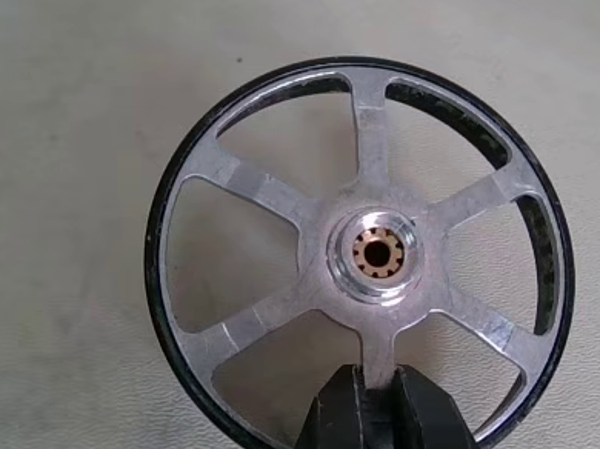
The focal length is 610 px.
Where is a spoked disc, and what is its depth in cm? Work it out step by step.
Location: (373, 272)
Endpoints: (145, 274), (569, 239)
Apparent span = √((569 − 145)² + (274 − 239)²) = 425 px
True span ≈ 7.1 cm
Distance from the camera = focal length × true span / apparent span = 610 × 7.1 / 425 = 10.2 cm
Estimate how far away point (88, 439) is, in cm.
11.4
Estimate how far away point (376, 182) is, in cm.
10.1
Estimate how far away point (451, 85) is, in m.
0.106
